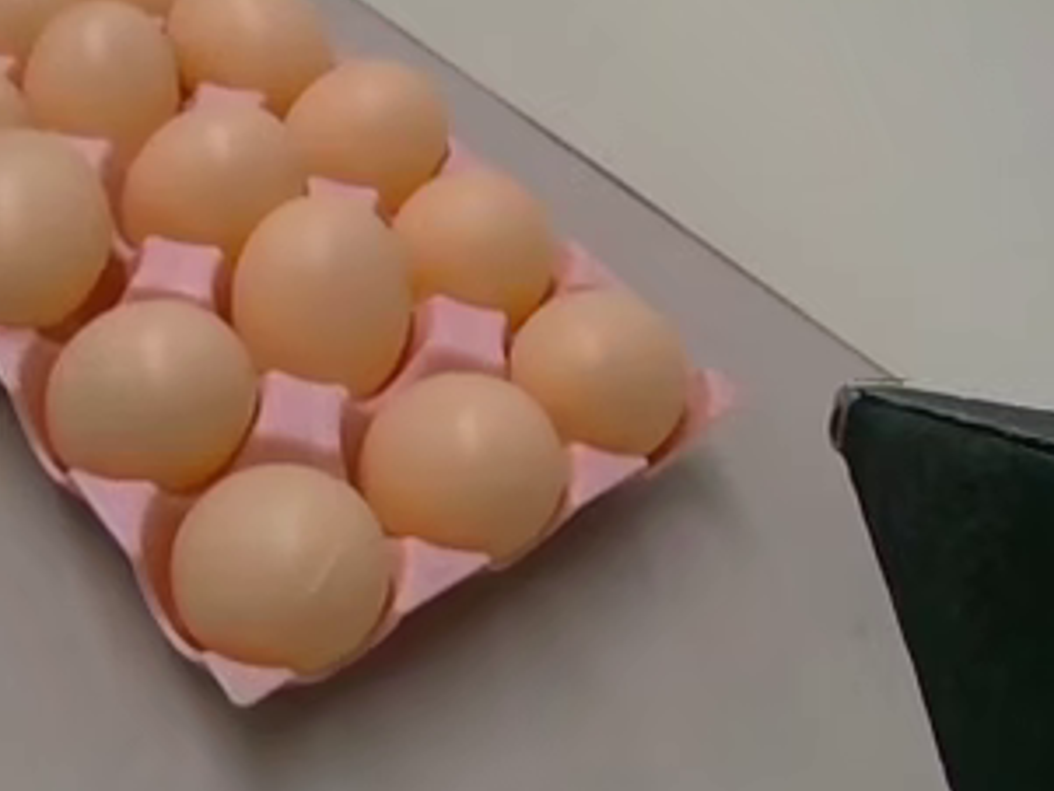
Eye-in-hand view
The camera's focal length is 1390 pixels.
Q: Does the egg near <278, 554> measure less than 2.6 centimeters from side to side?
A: no
